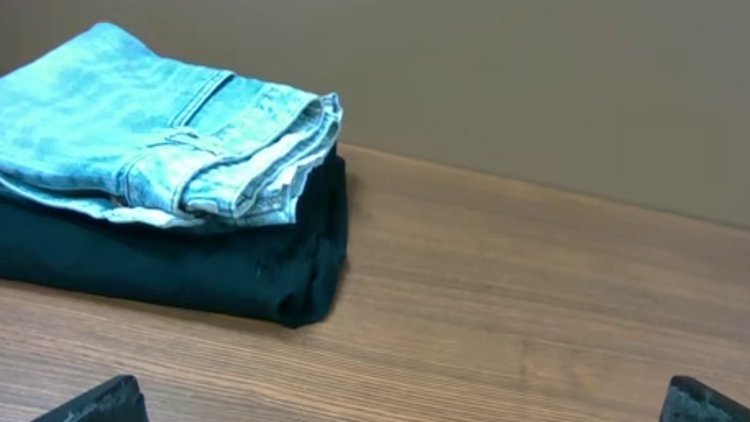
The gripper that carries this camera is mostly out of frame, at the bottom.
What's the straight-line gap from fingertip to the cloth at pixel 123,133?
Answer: 346 mm
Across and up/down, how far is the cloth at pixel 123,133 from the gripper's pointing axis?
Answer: left: 196 mm, then down: 39 mm
